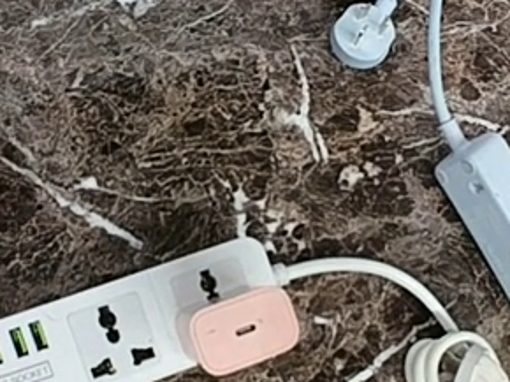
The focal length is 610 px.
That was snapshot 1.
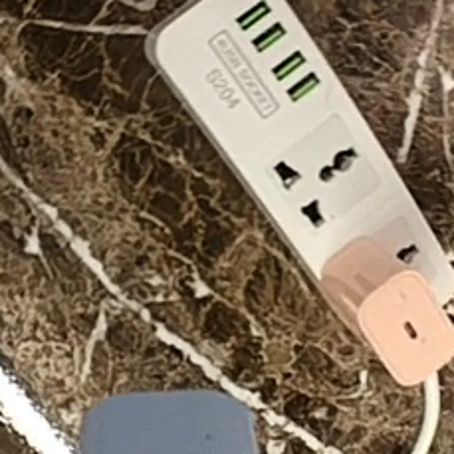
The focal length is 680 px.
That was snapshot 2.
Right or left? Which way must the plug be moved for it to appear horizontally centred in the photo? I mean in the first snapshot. Left.
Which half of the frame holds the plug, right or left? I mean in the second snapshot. Right.
